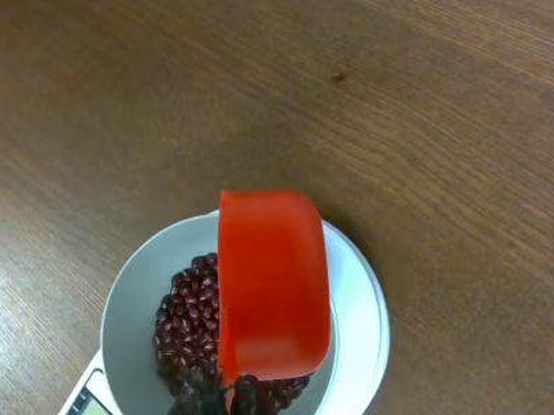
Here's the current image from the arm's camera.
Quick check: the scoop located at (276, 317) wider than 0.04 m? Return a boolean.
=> False
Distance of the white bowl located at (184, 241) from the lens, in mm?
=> The white bowl located at (184, 241) sits about 243 mm away.
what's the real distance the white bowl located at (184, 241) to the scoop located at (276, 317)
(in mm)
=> I'd say 138 mm.
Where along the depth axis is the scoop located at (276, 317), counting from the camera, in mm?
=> About 111 mm from the camera.
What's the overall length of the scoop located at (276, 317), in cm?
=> around 5.1 cm
